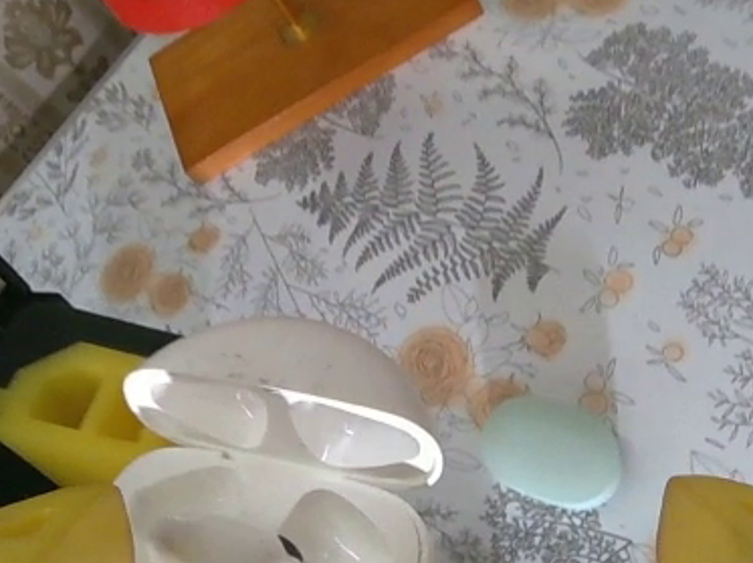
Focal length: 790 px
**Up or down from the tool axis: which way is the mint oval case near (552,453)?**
Down.

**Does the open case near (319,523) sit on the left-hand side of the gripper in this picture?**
Yes.

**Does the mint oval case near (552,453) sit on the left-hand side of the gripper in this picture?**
No.

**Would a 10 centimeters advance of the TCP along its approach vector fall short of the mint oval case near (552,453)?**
Yes.

